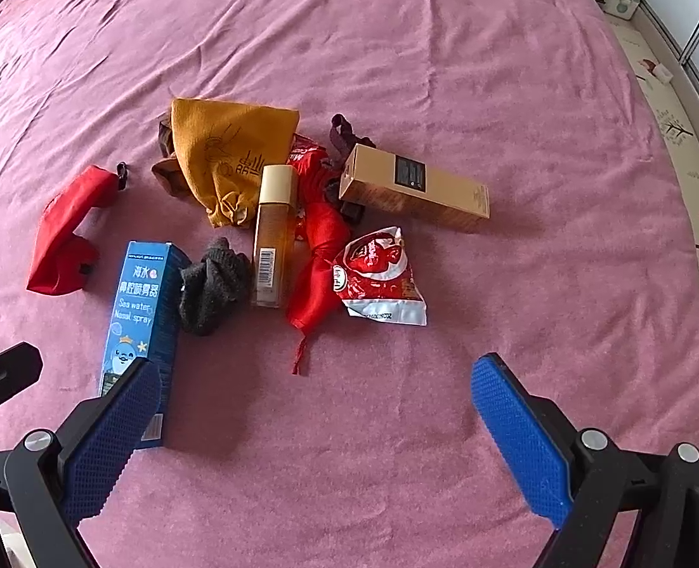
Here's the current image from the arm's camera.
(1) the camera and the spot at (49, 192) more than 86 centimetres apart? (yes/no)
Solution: No.
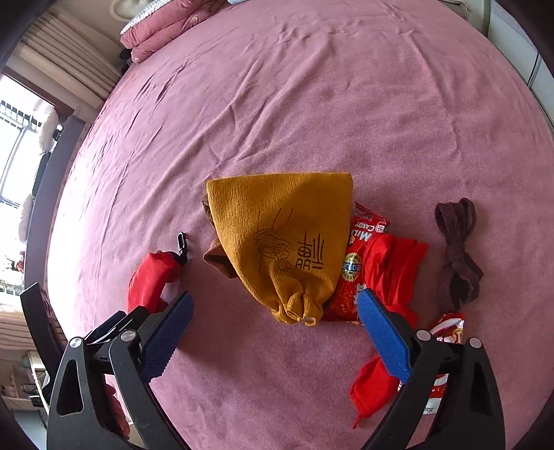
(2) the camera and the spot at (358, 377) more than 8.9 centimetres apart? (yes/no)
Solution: Yes.
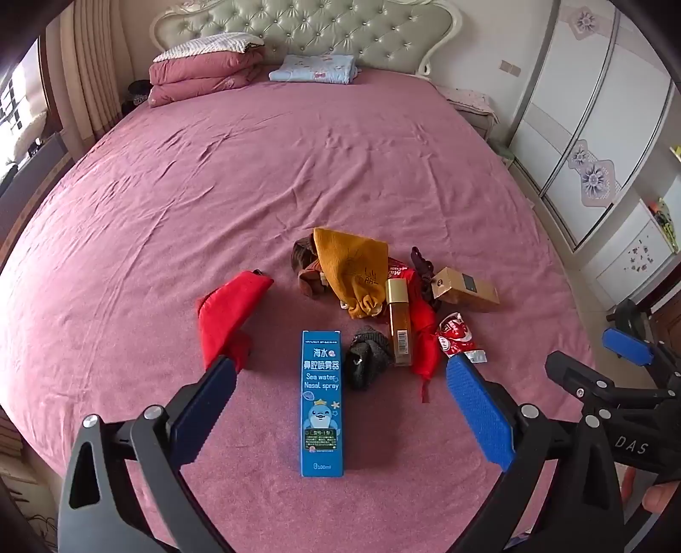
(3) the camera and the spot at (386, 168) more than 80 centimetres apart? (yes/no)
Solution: No.
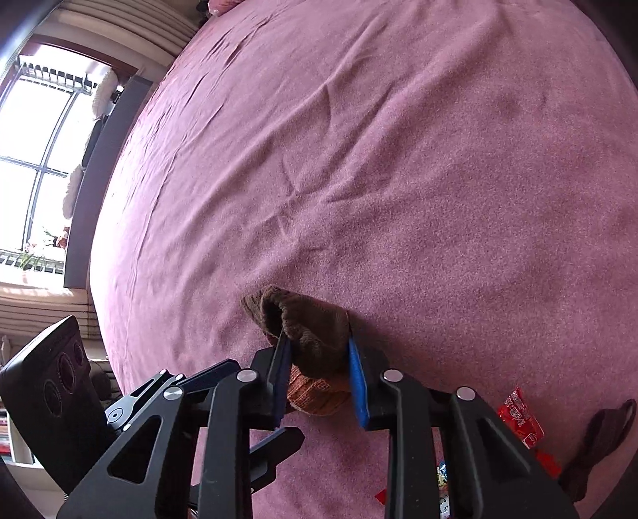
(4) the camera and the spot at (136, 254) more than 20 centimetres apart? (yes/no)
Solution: Yes.
